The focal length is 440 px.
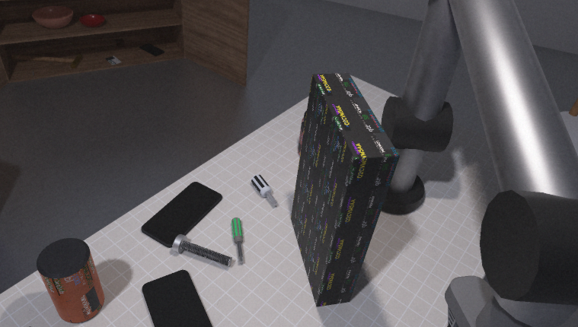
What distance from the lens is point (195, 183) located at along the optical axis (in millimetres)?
871

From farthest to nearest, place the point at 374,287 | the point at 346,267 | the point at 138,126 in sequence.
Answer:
the point at 138,126 > the point at 374,287 > the point at 346,267

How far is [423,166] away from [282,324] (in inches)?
20.05

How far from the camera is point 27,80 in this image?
217.1 cm

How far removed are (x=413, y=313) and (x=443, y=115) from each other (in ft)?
1.096

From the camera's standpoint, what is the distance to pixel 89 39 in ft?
7.974

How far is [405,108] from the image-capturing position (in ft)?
2.482

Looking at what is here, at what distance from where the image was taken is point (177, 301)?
67.8 cm

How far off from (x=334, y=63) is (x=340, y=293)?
6.865ft

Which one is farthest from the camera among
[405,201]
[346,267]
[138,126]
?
[138,126]

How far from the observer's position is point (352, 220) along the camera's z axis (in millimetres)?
571

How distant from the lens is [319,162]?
628 mm

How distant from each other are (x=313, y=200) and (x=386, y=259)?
21.2cm

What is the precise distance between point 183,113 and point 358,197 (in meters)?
1.683

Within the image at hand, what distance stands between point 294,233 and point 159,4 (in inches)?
82.95

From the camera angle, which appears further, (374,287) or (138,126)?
(138,126)

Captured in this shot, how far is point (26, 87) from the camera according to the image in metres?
2.132

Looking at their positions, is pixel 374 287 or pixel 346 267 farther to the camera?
pixel 374 287

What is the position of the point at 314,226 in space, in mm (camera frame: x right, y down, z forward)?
(40, 98, 677)

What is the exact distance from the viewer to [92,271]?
610mm

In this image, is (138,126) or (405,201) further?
(138,126)

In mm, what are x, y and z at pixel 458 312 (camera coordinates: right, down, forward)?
(192, 169, 504)

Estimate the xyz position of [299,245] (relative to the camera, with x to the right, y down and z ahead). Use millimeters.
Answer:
(19, 146, 782)
